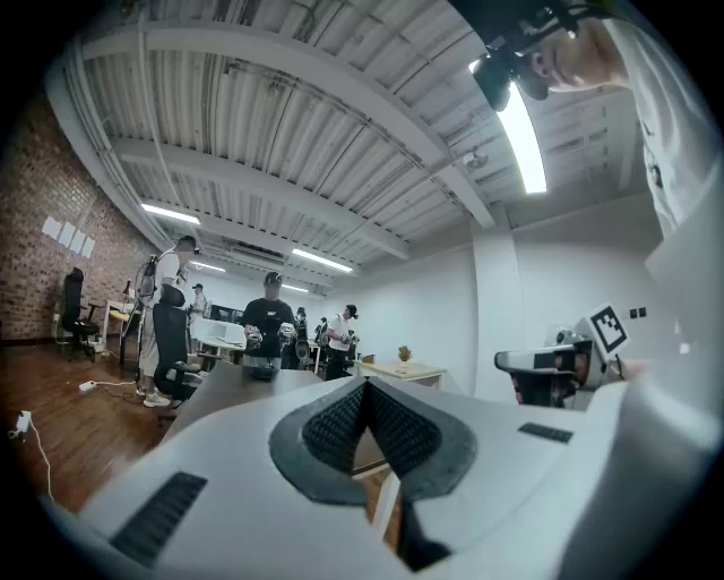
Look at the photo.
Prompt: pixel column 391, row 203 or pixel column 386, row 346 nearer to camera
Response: pixel column 391, row 203

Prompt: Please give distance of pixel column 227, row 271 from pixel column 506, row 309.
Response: 22.6 ft

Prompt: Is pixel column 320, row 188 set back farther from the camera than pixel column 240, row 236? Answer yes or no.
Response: no

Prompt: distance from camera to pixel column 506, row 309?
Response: 5.4 ft

